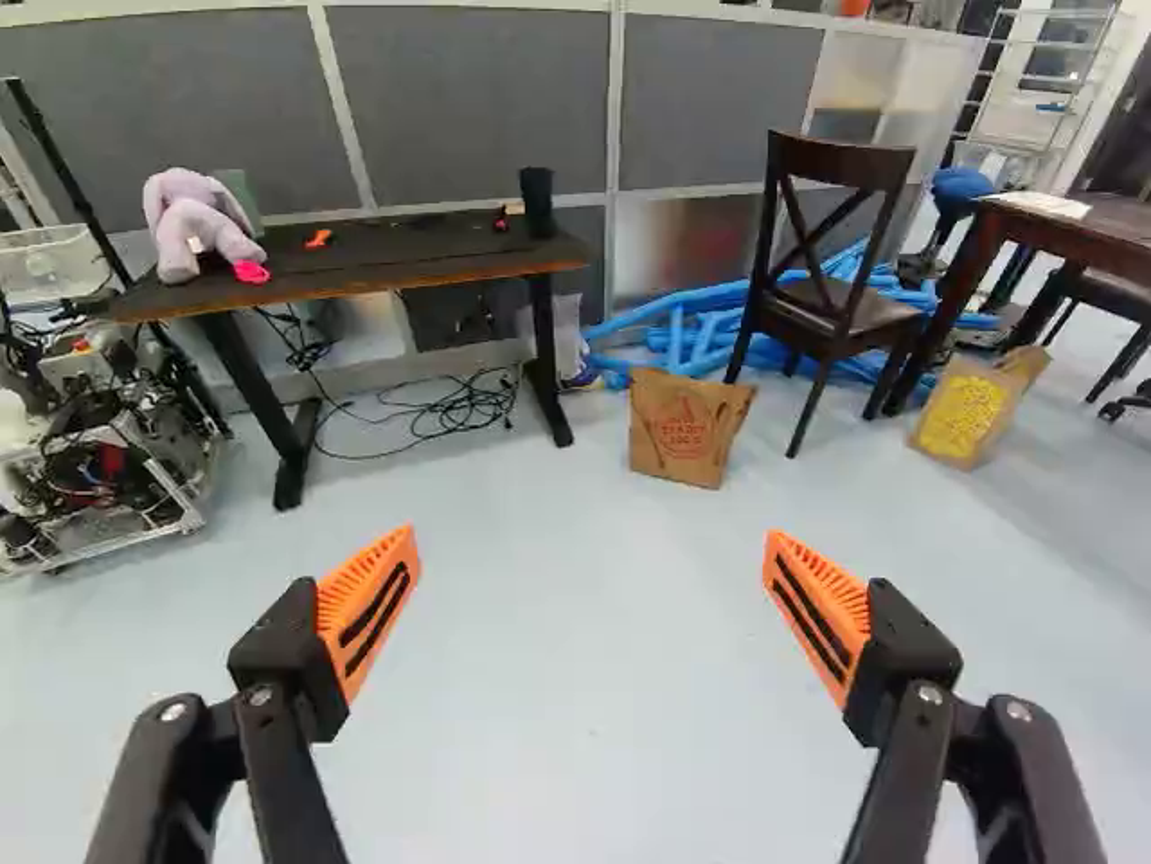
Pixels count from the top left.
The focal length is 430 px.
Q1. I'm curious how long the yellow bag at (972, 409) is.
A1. 40.9 cm

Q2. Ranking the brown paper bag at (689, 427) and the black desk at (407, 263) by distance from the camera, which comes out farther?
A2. The brown paper bag

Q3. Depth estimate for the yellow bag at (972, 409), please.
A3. 137.8 cm

